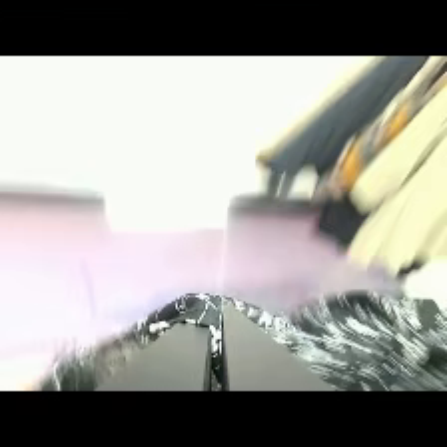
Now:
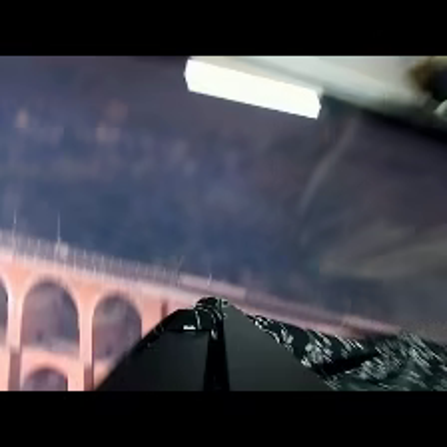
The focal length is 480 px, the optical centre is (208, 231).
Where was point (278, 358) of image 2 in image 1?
on the gripper
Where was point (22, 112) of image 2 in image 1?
out of view
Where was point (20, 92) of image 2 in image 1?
out of view
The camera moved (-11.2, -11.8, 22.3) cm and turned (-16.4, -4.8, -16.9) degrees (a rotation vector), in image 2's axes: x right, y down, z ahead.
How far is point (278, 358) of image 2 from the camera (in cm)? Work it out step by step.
Same point in image 1: it moves with the camera, so can't triangulate
Estimated depth ≈ 11.8 cm
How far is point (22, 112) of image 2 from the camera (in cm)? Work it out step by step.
Same point in image 1: out of view, so can't triangulate
Estimated depth ≈ 50.0 cm
